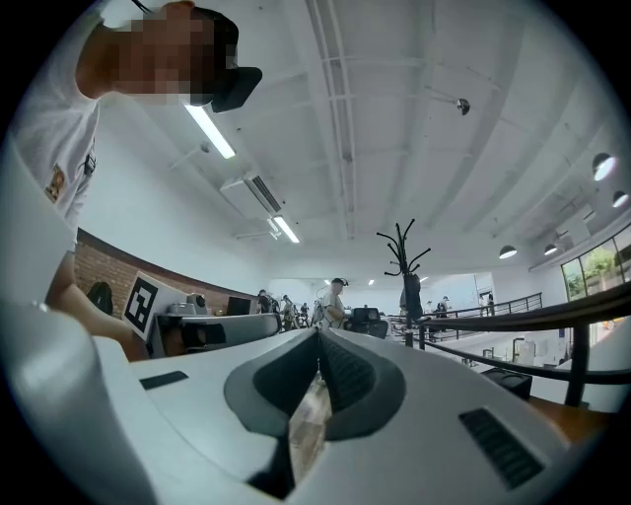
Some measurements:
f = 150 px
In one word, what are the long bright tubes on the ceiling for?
Lighting
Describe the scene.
A fisheye view looks past a gripper with dark, padded jaws into a bright, open room with a white ceiling. A person in a white T-shirt and dark headgear leans in at the upper left, near a black-and-white square marker. Farther back are other people, a black branching stand, dark railings and windows on the right.
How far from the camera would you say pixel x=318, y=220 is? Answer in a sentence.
Measured from the camera, pixel x=318, y=220 is 431 centimetres away.
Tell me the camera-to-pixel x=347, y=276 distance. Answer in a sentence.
The depth of pixel x=347, y=276 is 503 centimetres.
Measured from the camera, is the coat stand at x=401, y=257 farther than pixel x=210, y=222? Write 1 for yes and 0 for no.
0
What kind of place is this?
It is a large, bright indoor workspace with a high white ceiling.
